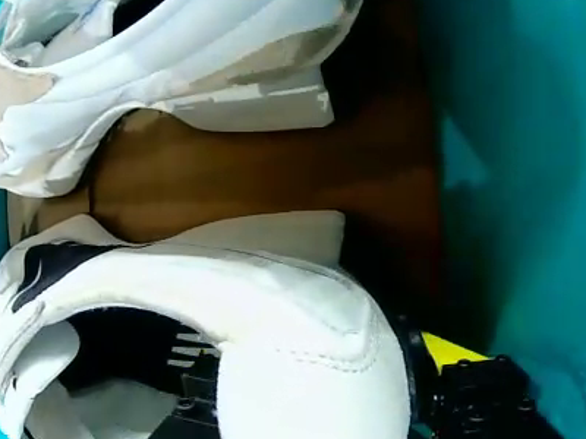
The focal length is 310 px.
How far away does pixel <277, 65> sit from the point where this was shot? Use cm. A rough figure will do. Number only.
10
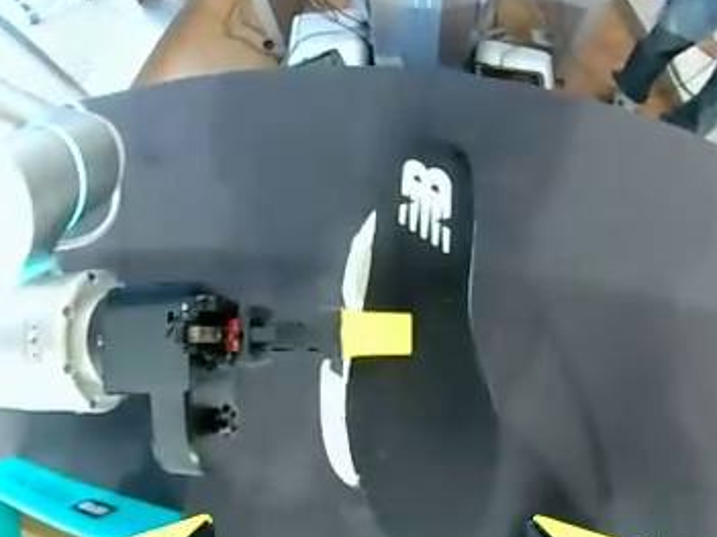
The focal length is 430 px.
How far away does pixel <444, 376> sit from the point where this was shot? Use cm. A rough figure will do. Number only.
23
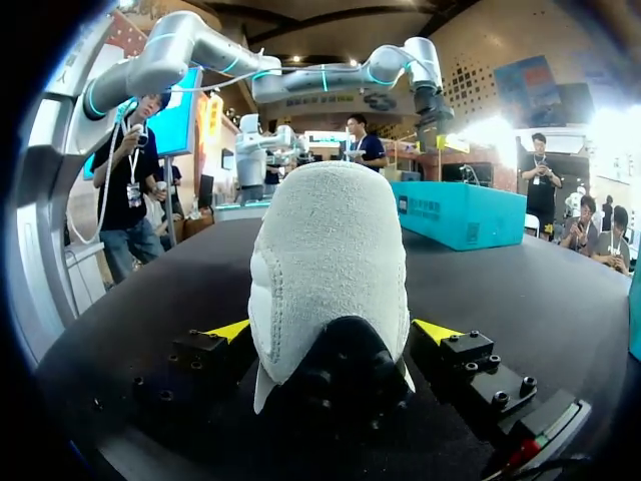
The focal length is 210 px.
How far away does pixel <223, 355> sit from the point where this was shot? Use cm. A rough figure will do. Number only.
7
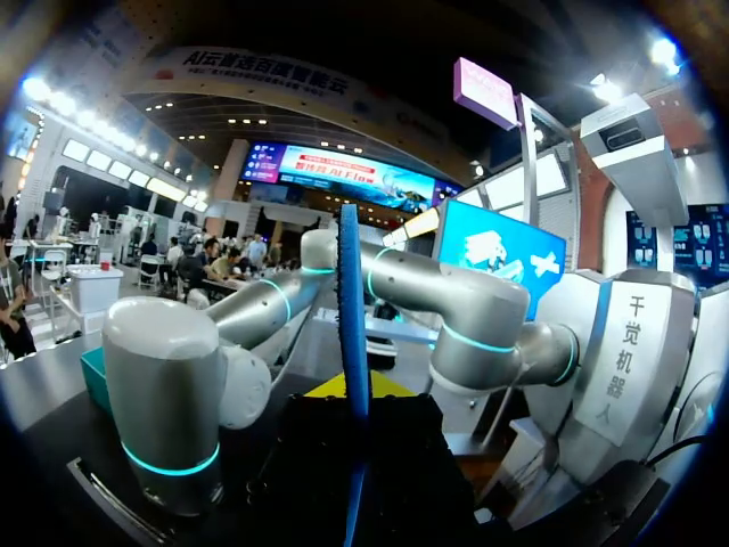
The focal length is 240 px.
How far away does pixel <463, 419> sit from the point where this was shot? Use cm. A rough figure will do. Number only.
201
